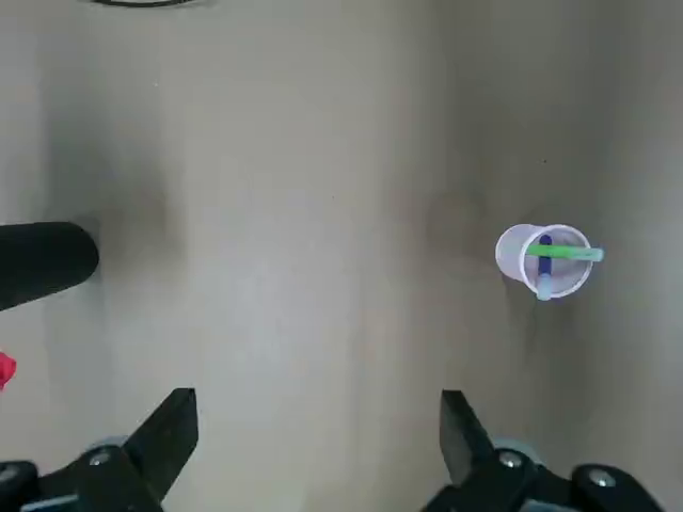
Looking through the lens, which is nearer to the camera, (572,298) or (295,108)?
(295,108)

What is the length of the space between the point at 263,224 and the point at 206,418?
1.025 ft

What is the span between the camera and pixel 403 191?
1.928ft

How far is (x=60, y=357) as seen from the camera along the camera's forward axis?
619 millimetres

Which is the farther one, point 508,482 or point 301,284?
point 301,284

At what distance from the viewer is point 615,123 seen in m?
0.574

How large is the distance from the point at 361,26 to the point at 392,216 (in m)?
0.259

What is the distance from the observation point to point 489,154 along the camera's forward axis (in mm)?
580

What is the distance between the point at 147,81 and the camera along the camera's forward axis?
564 mm

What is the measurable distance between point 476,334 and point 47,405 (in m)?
0.663

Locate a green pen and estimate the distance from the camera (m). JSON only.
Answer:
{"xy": [560, 252], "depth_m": 0.512}

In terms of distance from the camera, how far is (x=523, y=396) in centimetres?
63.2

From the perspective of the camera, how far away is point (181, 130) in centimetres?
57.3

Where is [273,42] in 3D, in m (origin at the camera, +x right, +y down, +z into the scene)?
(-0.094, -0.298, 0.557)

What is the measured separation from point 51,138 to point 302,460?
0.598 meters

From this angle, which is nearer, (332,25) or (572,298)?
(332,25)

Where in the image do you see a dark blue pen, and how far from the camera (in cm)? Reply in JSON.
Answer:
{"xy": [544, 266], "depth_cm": 54.4}

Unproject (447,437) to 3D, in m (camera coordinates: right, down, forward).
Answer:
(0.034, 0.057, 0.134)

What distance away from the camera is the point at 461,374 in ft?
2.056

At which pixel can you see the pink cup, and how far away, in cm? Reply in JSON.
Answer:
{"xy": [515, 254], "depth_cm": 52.8}
